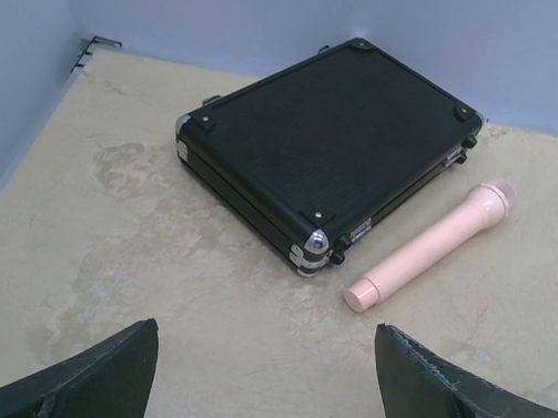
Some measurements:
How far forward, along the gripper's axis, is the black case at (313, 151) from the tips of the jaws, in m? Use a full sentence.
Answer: Counting only the direction the gripper points, the black case is ahead of the jaw tips by 0.29 m.
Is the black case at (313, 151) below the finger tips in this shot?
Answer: No.
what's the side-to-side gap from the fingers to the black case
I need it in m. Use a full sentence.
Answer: The sideways correction needed to align the end effector with the black case is 0.03 m right.
